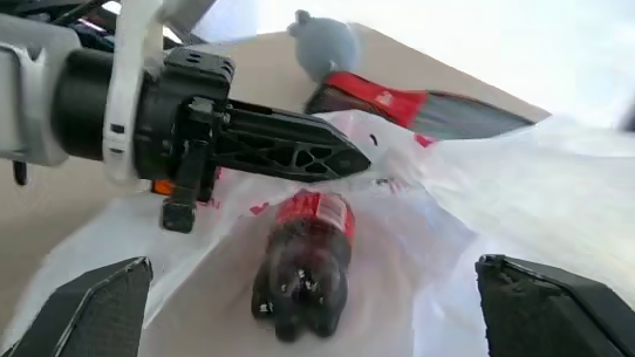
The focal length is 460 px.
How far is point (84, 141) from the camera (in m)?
0.200
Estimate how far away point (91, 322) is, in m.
0.072
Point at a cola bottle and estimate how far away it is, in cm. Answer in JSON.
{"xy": [300, 288], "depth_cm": 26.5}
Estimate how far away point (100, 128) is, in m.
0.195
